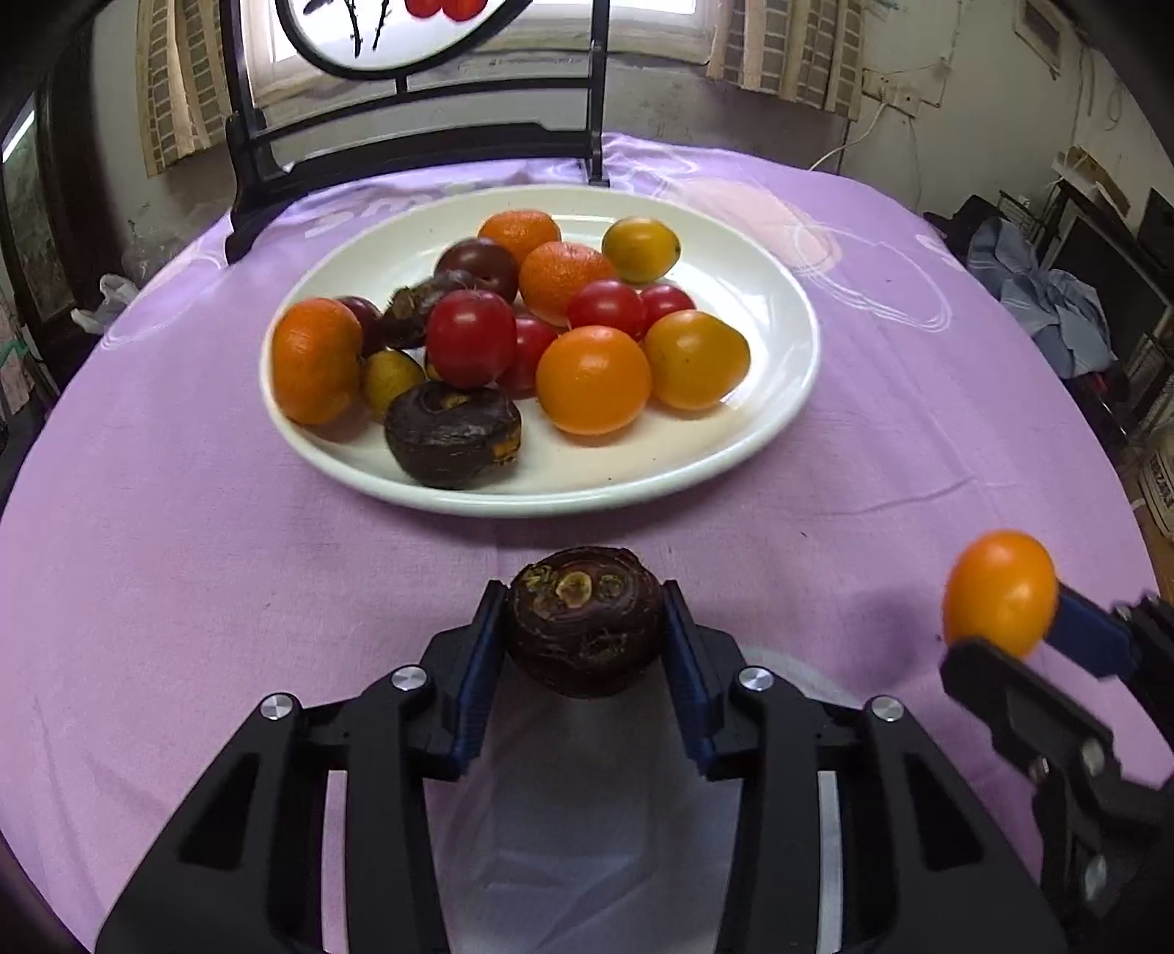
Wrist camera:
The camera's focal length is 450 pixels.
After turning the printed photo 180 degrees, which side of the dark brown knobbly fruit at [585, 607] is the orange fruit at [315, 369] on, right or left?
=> Right.
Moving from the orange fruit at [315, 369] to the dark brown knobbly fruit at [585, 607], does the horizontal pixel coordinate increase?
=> Yes.
